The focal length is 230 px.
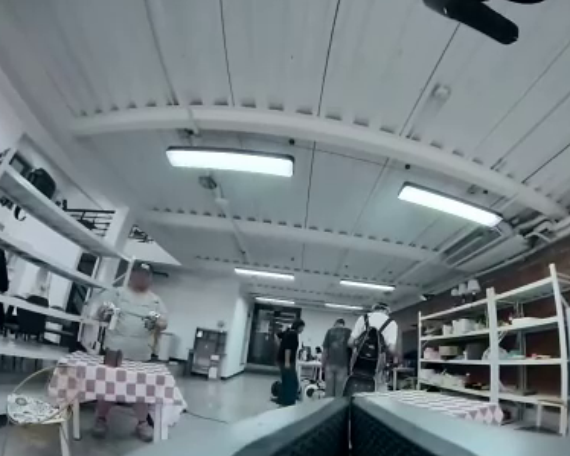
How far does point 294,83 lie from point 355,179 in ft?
3.985

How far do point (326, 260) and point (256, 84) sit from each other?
342.9 centimetres

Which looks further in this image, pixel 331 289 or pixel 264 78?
pixel 331 289

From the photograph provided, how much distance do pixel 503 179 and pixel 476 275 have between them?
7.558ft

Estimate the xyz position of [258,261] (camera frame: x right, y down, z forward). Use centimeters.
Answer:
(-59.5, 72.0, 511.3)

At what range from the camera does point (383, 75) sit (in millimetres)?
1504

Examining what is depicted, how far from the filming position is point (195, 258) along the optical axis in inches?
210.35

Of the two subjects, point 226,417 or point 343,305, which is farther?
point 343,305

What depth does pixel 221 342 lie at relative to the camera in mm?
5285

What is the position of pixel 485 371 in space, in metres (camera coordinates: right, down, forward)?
(2.949, 2.067, 2.127)

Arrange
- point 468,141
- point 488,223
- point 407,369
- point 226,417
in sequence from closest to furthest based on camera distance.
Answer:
point 468,141
point 488,223
point 226,417
point 407,369

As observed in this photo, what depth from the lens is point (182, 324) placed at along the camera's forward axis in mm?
5349

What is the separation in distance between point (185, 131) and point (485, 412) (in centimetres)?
332.4

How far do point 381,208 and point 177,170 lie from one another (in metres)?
2.610

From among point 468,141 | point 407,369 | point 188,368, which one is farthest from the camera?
point 188,368

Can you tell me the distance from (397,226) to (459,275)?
213.2 cm

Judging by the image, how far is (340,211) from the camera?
3.120m

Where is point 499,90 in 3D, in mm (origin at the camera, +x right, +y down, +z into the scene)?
(1480, -1165, 1199)

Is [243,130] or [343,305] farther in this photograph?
[343,305]

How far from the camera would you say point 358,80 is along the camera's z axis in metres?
1.592

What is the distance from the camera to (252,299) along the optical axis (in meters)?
5.901

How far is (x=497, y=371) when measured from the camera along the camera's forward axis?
161.0 cm

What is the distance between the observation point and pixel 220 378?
5106 mm
